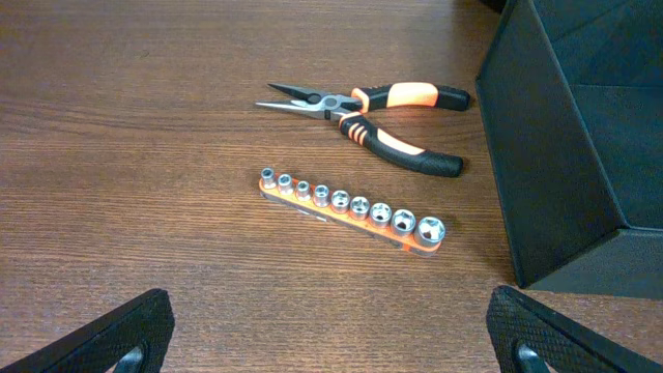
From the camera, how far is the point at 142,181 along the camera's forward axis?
0.241 m

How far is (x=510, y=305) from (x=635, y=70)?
291mm

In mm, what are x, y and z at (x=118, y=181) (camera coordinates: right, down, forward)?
(-154, -4, 241)

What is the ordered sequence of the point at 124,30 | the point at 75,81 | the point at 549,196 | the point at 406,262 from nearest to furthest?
the point at 549,196 < the point at 406,262 < the point at 75,81 < the point at 124,30

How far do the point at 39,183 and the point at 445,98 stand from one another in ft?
1.015

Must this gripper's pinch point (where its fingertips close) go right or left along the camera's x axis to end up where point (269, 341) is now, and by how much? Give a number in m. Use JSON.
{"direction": "left", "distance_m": 0.033}

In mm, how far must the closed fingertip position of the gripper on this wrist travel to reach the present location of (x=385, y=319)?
106

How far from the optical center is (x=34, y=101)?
0.942ft

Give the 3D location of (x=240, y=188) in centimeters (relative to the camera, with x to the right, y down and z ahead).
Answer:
(-6.4, 0.1, 23.6)

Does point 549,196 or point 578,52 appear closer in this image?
point 549,196

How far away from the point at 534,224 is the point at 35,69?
1.395ft

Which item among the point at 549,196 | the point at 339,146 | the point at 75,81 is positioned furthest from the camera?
the point at 75,81

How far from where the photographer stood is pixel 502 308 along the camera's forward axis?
0.088 m

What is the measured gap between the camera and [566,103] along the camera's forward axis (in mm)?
160

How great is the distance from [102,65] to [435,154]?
311mm

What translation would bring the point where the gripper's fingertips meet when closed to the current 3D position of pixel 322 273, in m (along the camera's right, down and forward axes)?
(-0.005, 0.018, 0.108)

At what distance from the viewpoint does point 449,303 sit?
19.2 cm

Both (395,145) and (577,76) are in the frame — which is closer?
(395,145)

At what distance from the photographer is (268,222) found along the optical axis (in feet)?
0.727

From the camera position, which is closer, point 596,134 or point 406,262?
point 406,262

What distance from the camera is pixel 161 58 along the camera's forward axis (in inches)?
12.43

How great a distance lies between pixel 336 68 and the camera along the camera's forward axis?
0.302 meters

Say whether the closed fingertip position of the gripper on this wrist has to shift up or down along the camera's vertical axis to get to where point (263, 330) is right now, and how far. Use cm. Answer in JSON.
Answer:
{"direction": "down", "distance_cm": 4.6}

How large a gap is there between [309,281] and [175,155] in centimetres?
14.1

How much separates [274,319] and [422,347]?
0.271 ft

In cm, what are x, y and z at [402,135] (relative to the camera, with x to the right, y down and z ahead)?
(5.4, -4.0, 25.9)

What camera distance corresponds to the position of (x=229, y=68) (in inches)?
12.00
